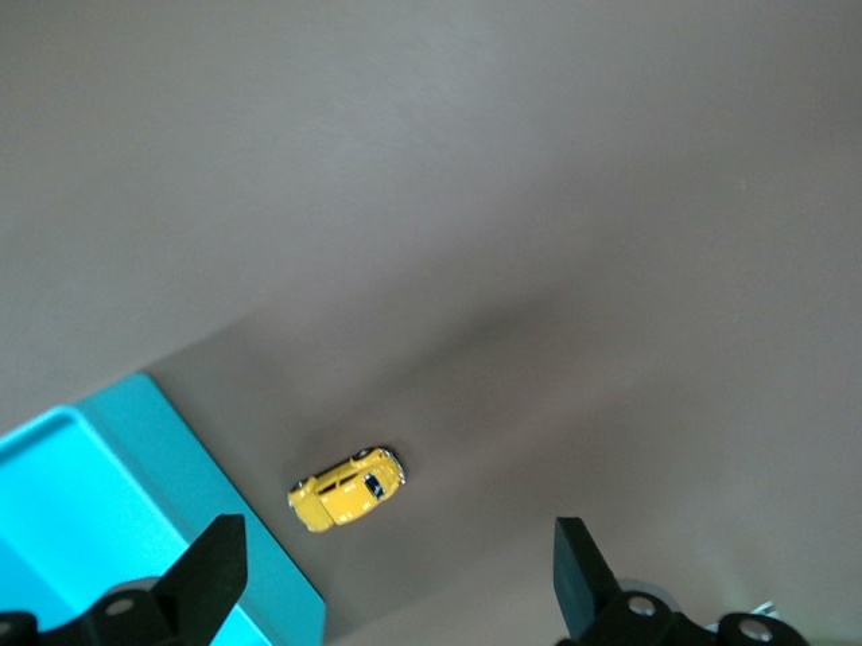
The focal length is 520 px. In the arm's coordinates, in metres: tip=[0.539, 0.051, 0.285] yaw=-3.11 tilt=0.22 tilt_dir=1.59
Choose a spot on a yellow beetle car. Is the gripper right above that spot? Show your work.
Yellow beetle car: at (337, 497)
Where the gripper would land: (423, 297)
Offset right in the picture ≈ -0.080 m
Offset up in the picture ≈ -0.173 m
Picture right, in the arm's axes = (cos(yaw), sin(yaw)) = (cos(-3.11), sin(-3.11)) = (-1.000, -0.032)
Picture up, in the arm's axes = (-sin(yaw), cos(yaw)) = (0.032, -1.000)
Move = offset right * picture right + offset up * picture up = -0.080 * (-1.000, -0.032) + (-0.173) * (0.032, -1.000) = (0.074, 0.176) m
Target = tip + move = (0.539, 0.051) + (0.074, 0.176) = (0.613, 0.227) m
Length of the move = sqrt(0.074^2 + 0.176^2) = 0.191 m
Lined up (within 0.02 m)? 0.191 >= 0.02, so no
